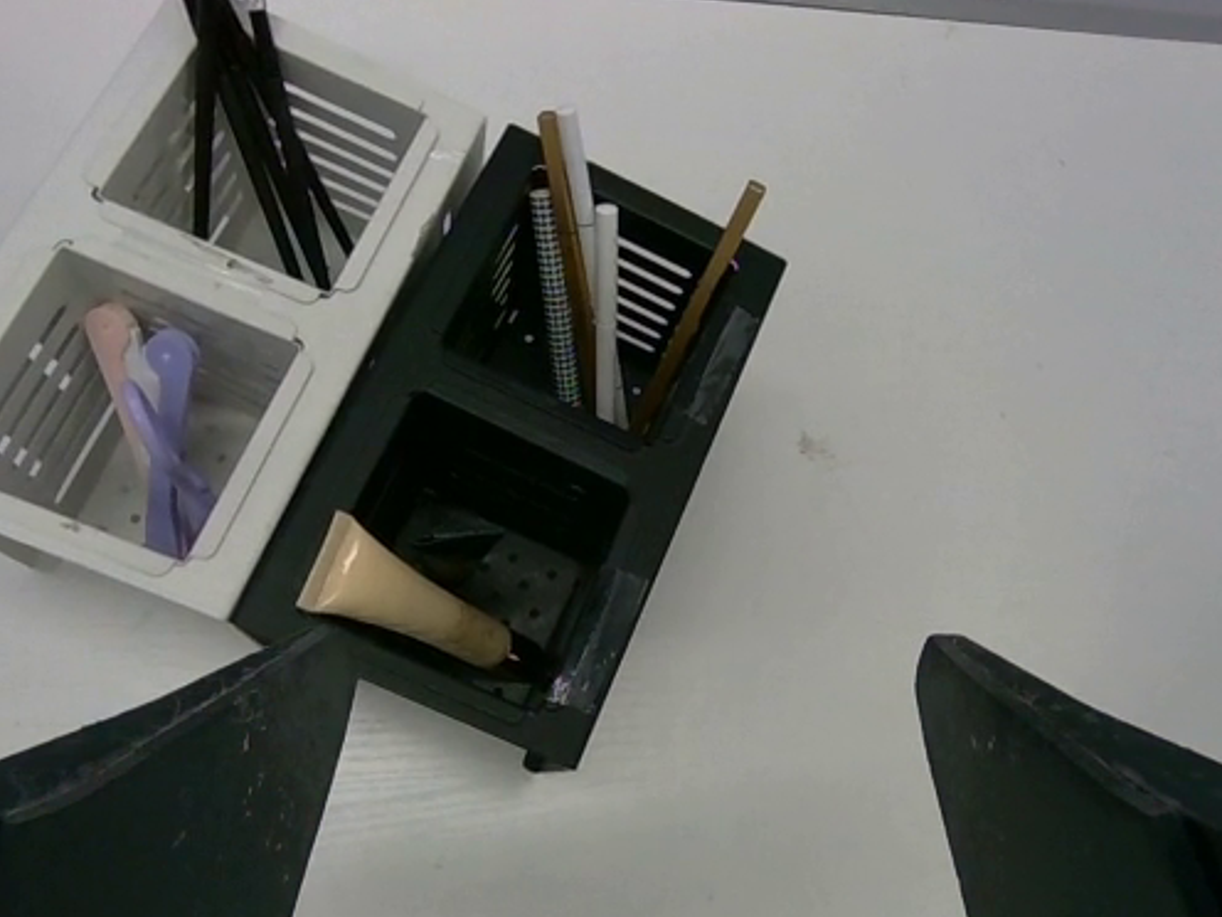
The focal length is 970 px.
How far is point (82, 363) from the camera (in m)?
0.319
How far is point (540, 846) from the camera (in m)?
0.392
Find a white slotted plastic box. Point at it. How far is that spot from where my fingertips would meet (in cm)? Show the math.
Where the fingertips would meet: at (634, 649), depth ~ 14.9 cm
White slotted plastic box: at (8, 449), depth ~ 29.4 cm
Ahead = object depth - fingertip depth = 29.4 - 14.9 = 14.5 cm
Right of the fingertips ~ -19.9 cm
Down from the fingertips ~ -4.5 cm
Straight-line distance = sqrt(ahead**2 + right**2 + down**2) = sqrt(14.5**2 + (-19.9)**2 + (-4.5)**2) = 25.0 cm
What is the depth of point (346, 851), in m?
0.376
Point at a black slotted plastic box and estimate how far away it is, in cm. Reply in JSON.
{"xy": [452, 425], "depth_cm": 31.1}
